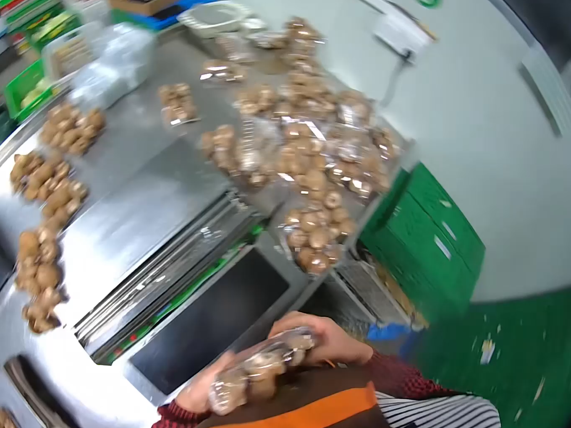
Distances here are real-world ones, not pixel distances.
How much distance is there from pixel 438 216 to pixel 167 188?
1.02 meters

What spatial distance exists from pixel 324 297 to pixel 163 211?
4.115 ft

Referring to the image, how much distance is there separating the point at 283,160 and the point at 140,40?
59.2cm

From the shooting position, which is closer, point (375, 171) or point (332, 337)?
point (332, 337)

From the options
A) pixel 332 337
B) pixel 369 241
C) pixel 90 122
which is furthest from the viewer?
pixel 369 241

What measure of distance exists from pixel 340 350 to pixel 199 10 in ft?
4.12

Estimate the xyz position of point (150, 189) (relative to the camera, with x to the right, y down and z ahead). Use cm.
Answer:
(-28.6, -5.2, 49.4)

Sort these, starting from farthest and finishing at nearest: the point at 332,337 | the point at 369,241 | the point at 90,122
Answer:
the point at 369,241 → the point at 90,122 → the point at 332,337

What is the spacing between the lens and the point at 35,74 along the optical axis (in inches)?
49.63

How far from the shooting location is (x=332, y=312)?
150.2cm

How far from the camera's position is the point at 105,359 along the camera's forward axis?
14.50 inches

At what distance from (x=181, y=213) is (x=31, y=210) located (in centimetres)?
53.5

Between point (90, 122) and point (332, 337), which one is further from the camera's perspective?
point (90, 122)

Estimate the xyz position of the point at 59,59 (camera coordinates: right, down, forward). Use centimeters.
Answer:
(-141.5, -103.2, 94.6)

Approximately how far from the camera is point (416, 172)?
0.98 meters

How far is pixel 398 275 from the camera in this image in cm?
100.7

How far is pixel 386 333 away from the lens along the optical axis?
4.865ft

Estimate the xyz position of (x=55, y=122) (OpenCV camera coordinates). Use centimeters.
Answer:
(-73.3, -30.4, 54.6)

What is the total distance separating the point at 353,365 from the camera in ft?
1.13

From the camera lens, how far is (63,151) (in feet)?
1.81

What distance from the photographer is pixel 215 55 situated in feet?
2.86

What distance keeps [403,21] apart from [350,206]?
659 mm

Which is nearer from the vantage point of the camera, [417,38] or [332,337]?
[332,337]
